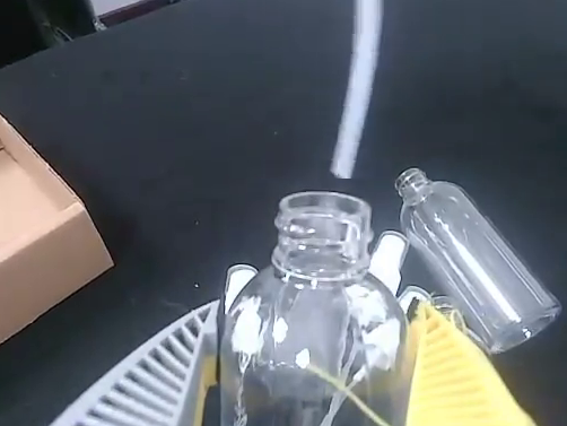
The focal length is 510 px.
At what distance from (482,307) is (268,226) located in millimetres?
140

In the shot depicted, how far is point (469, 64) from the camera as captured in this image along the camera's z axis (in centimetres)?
44.3

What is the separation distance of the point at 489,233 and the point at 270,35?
30.8 centimetres

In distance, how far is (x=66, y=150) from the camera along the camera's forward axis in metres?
0.408

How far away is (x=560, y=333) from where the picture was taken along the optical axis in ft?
0.900

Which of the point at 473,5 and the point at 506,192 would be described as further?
the point at 473,5

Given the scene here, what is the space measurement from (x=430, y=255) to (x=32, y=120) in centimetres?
34.4

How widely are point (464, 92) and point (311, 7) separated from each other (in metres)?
0.196

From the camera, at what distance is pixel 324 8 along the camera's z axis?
0.524 meters

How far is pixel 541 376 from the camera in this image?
26.0 cm

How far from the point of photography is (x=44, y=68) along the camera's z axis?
49.1 cm

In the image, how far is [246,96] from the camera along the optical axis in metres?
0.437

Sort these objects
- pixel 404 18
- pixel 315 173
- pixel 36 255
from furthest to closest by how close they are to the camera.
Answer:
pixel 404 18
pixel 315 173
pixel 36 255

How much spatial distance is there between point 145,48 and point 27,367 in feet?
1.071

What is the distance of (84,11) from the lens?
5.420ft

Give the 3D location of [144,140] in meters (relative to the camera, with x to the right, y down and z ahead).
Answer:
(-0.110, -0.057, 0.410)

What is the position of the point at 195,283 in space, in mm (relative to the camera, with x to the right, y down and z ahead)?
(-53, 43, 313)

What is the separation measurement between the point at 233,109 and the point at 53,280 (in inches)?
8.02

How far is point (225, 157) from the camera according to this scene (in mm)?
389

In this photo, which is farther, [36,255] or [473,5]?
[473,5]

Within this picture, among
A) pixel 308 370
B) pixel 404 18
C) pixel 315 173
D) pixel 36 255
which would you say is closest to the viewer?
pixel 308 370

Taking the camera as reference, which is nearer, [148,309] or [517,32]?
[148,309]

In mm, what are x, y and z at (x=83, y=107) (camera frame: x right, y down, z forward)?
(-171, -90, 445)
